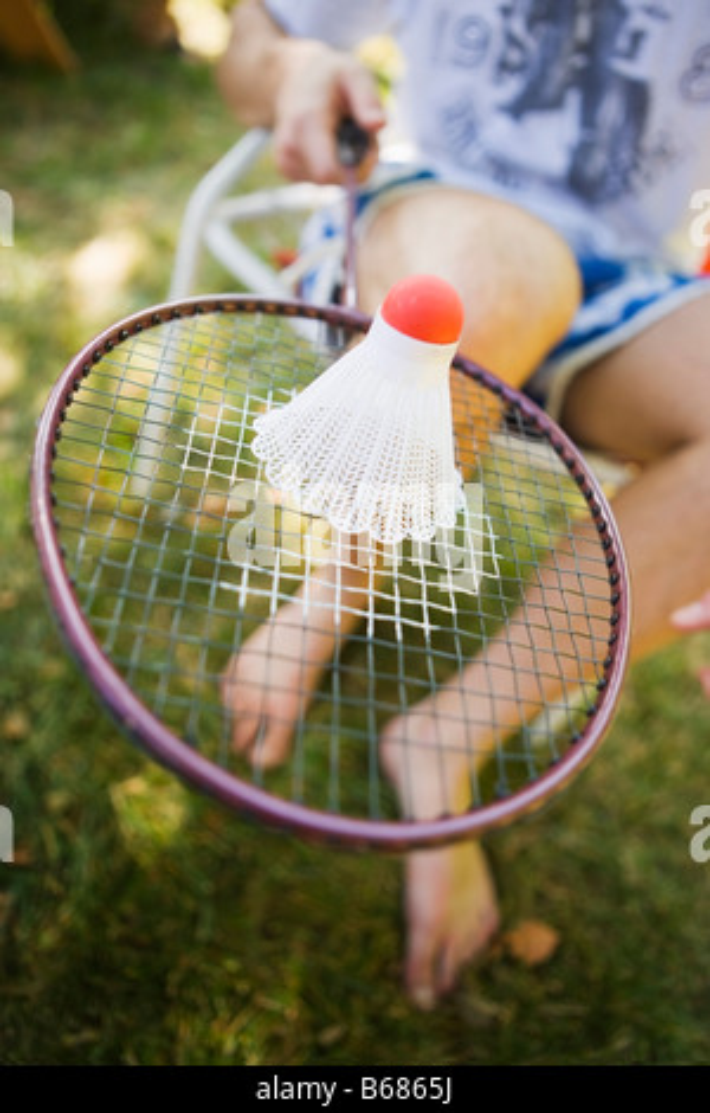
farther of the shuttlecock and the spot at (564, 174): the spot at (564, 174)
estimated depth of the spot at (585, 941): 53.6 centimetres
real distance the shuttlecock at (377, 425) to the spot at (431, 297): 4.7 centimetres
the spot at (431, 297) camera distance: 36.8 centimetres
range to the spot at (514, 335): 45.8 centimetres
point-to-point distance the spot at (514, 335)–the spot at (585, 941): 26.6 centimetres
